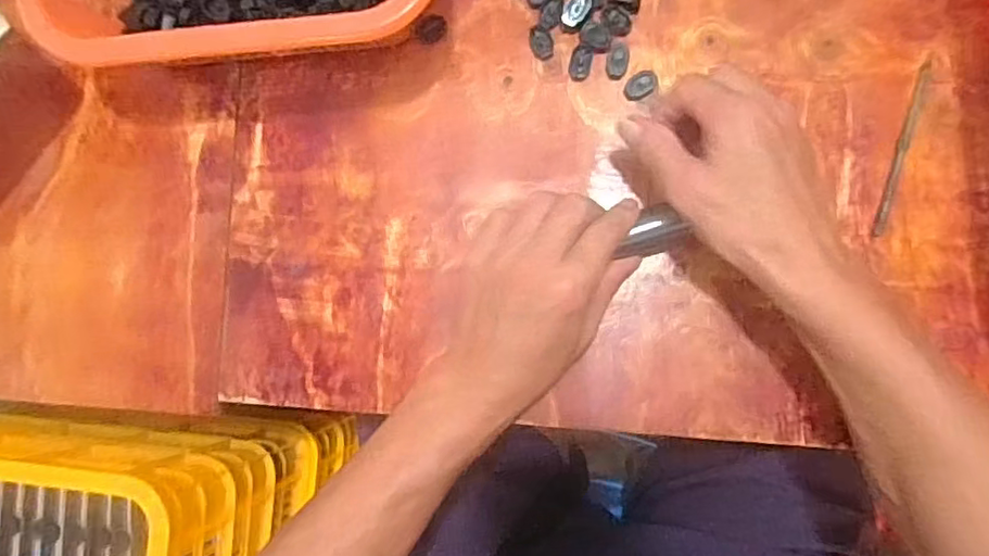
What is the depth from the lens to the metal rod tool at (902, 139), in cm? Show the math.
Opposite edges: (931, 56), (875, 239)
Actual size across the line of sight ≈ 11.9 cm
Size in pixels = √((931 - 875)² + (239 - 56)²) = 191 px
Focal length ≈ 650 px
Distance from the camera = focal length · actual size / size in pixels = 650 · 11.9 / 191 = 40.5 cm
